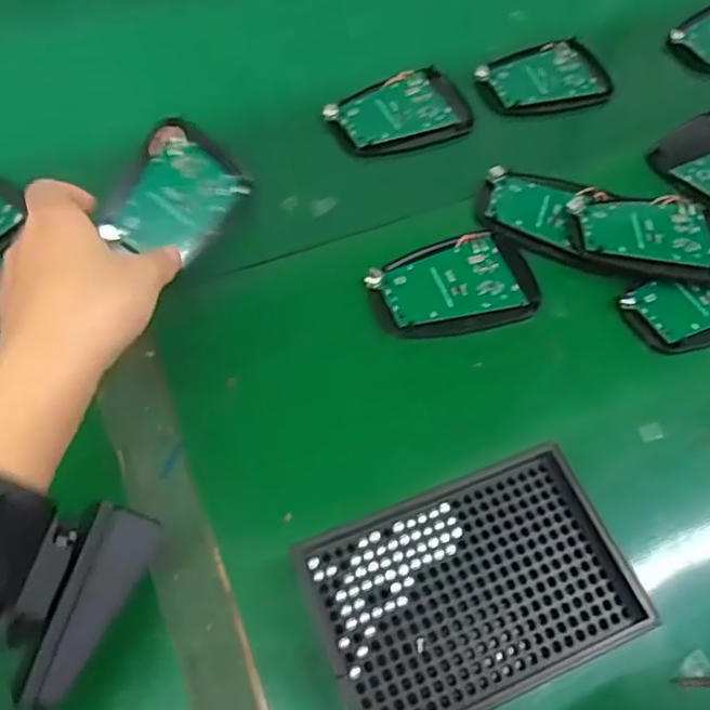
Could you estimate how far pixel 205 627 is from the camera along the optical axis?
0.288 meters

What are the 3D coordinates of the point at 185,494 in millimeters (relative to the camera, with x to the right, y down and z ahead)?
(-82, 68, 317)

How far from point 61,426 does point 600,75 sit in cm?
44.4

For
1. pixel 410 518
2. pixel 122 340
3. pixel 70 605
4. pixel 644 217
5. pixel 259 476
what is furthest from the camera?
pixel 644 217

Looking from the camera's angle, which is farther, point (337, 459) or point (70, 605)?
point (337, 459)

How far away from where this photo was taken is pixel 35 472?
219 millimetres

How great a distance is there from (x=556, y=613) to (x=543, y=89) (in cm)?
35.8

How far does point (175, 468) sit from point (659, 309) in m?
0.284

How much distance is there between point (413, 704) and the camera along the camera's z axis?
266 mm

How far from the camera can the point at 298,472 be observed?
36.8 cm

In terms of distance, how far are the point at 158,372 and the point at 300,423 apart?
0.083 meters

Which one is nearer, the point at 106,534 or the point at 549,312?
the point at 106,534

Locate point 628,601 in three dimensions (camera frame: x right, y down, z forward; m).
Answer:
(0.121, 0.109, 0.289)

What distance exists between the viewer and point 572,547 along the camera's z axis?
0.301 m

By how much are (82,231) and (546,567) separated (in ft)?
0.815

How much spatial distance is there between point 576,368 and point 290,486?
173 mm

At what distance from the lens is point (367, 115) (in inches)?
17.47

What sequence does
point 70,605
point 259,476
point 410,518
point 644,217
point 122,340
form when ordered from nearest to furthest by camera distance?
1. point 70,605
2. point 122,340
3. point 410,518
4. point 259,476
5. point 644,217

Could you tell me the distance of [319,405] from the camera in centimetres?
37.7

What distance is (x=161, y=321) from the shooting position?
35.7 cm

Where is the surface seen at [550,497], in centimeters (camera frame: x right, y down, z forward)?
(9.3, 6.8, 31.2)

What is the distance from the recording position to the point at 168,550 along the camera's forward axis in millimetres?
302
